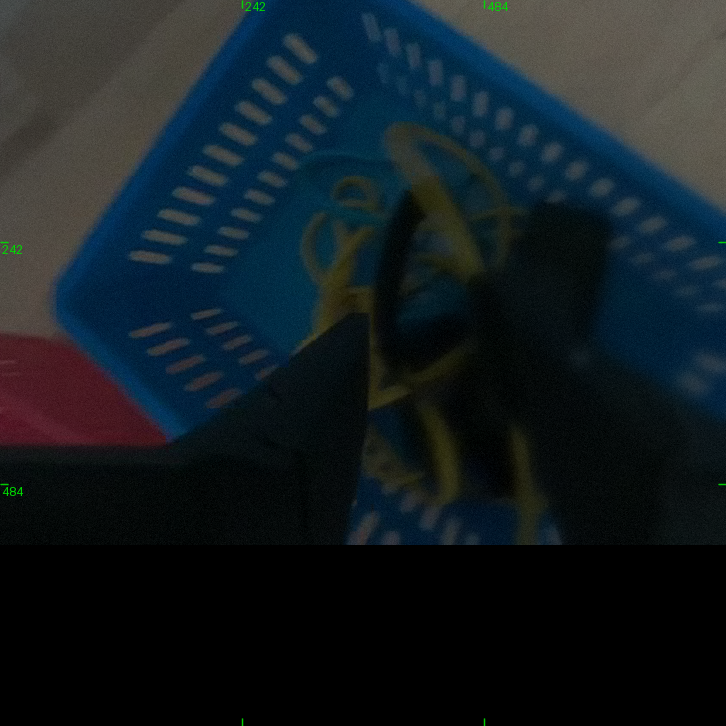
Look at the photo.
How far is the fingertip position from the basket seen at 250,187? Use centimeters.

8.5 cm.

